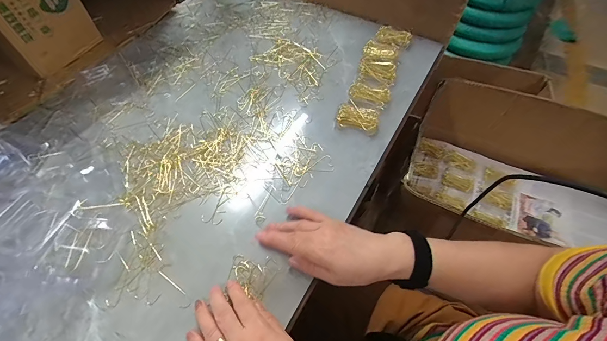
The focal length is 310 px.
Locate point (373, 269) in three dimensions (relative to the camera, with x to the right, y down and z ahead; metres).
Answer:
(0.080, 0.112, 0.347)

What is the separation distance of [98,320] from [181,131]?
0.940ft

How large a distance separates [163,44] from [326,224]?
548mm

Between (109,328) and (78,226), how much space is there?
0.463ft

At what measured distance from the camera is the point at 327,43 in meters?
0.692

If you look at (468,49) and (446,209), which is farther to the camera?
(468,49)

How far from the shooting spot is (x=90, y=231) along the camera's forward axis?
0.401 meters

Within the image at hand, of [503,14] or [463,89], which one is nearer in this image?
[463,89]

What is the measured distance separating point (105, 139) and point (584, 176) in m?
1.052

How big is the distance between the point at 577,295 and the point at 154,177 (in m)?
0.509

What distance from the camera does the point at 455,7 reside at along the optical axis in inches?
25.93

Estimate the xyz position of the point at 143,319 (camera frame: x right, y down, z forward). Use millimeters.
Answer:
(-184, 172, 353)

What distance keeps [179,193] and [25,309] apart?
209 mm

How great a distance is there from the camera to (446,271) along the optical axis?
36.9cm

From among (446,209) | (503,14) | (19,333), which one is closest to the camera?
(19,333)

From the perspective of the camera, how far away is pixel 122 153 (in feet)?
1.593

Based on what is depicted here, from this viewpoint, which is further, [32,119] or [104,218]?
[32,119]

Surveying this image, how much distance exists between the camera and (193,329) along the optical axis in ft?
1.134

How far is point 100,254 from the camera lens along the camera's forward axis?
1.270ft

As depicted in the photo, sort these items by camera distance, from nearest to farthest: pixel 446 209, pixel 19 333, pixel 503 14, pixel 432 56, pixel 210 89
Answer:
pixel 19 333, pixel 446 209, pixel 210 89, pixel 432 56, pixel 503 14

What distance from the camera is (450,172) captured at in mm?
791

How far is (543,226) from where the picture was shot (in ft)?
2.328

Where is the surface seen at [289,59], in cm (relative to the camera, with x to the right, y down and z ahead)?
(-2.9, -23.1, 63.5)
